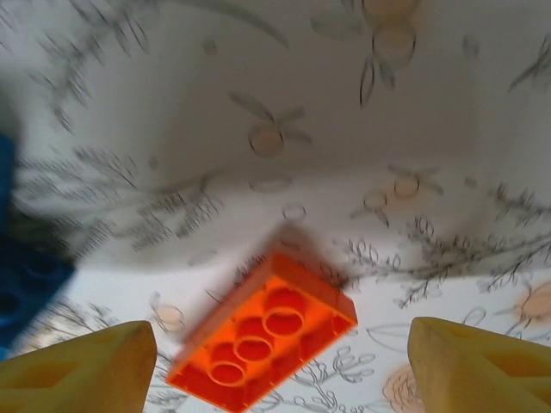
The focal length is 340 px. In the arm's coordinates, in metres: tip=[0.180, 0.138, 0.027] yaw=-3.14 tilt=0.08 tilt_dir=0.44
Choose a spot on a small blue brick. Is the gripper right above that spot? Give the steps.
Small blue brick: pixel (33, 275)
Going straight down, the gripper lands at: (283, 310)
Error right in the image ~ -0.076 m
Error up in the image ~ 0.011 m
Image right, in the arm's axes = (cos(yaw), sin(yaw)) = (cos(-3.14), sin(-3.14)) = (-1.000, -0.002)
Image up, in the arm's axes = (-sin(yaw), cos(yaw)) = (0.002, -1.000)
Move = error right * image right + error up * image up = -0.076 * (-1.000, -0.002) + 0.011 * (0.002, -1.000) = (0.076, -0.011) m
New position = tip + move = (0.180, 0.138) + (0.076, -0.011) = (0.256, 0.127) m
Distance to move = sqrt(0.076**2 + (-0.011)**2) = 0.077 m
Lined up (within 0.02 m)? 0.077 >= 0.02, so no
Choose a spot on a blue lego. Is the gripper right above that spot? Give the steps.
Blue lego: pixel (6, 145)
Going straight down, the gripper lands at: (283, 310)
Error right in the image ~ -0.075 m
Error up in the image ~ 0.049 m
Image right, in the arm's axes = (cos(yaw), sin(yaw)) = (cos(-3.14), sin(-3.14)) = (-1.000, -0.002)
Image up, in the arm's axes = (-sin(yaw), cos(yaw)) = (0.002, -1.000)
Move = error right * image right + error up * image up = -0.075 * (-1.000, -0.002) + 0.049 * (0.002, -1.000) = (0.075, -0.049) m
New position = tip + move = (0.180, 0.138) + (0.075, -0.049) = (0.255, 0.089) m
Distance to move = sqrt(0.075**2 + (-0.049)**2) = 0.090 m
Lined up (within 0.02 m)? 0.090 >= 0.02, so no
